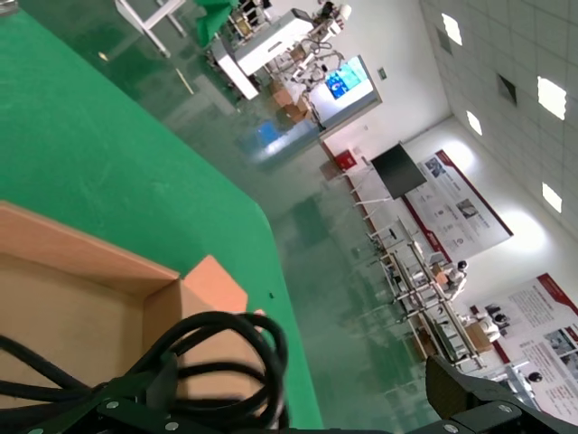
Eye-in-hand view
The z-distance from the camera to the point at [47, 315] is 282 mm.
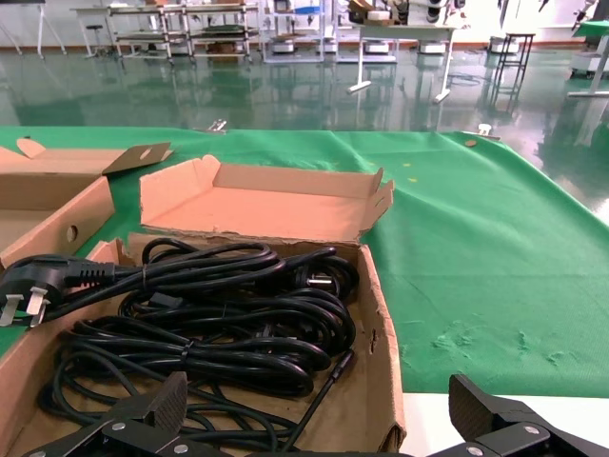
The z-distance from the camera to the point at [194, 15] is 4744 mm.
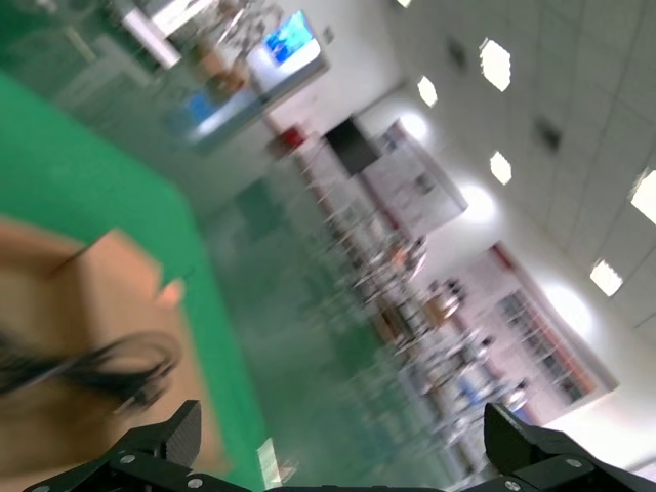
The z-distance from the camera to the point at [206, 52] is 5632 mm.
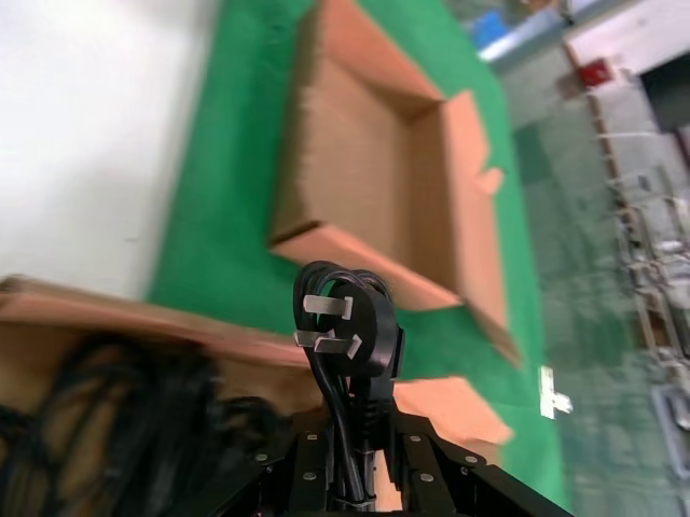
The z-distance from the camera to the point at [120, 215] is 235 mm.
